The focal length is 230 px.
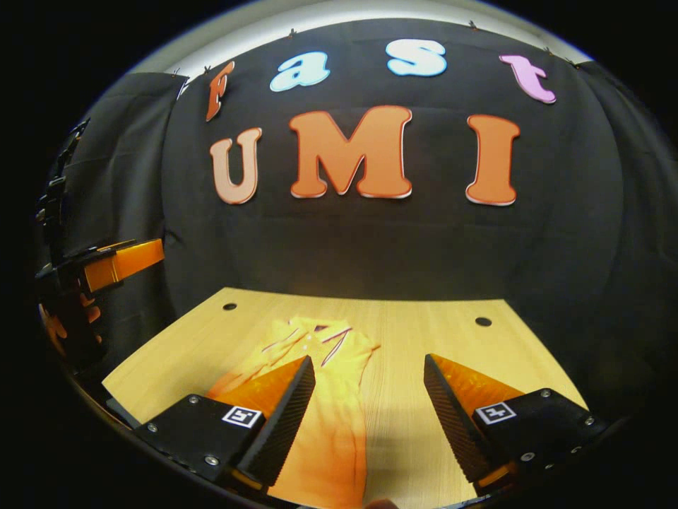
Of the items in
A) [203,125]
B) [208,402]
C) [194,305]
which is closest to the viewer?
[208,402]

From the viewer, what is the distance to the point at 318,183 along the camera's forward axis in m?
0.614

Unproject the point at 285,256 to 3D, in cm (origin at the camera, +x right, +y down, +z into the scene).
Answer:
(-18.0, 0.9, 74.9)

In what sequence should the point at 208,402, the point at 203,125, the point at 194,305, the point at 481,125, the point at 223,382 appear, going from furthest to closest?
the point at 194,305
the point at 203,125
the point at 481,125
the point at 223,382
the point at 208,402

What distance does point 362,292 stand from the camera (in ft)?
2.408

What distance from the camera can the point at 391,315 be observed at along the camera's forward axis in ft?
2.052

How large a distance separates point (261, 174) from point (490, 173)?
676 millimetres

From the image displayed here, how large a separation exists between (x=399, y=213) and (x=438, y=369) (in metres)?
0.541

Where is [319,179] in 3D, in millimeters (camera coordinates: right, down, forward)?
(-58, -238, 608)

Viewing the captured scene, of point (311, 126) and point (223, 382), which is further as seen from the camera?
point (311, 126)

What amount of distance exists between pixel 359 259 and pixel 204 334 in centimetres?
52.9

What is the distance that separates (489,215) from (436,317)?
370 millimetres

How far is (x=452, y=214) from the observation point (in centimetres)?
56.1

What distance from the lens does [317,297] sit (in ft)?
2.536

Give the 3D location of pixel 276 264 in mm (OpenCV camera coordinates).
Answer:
(-219, 37, 769)

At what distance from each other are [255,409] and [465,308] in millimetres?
706

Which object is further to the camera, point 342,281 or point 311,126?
point 342,281

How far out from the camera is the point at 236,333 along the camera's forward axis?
53.9 centimetres

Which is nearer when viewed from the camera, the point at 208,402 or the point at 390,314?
the point at 208,402

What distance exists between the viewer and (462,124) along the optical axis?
44.8cm

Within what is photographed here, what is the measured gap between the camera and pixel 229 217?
2.436 feet

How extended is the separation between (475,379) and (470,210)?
22.90 inches

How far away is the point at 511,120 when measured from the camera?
0.391 meters
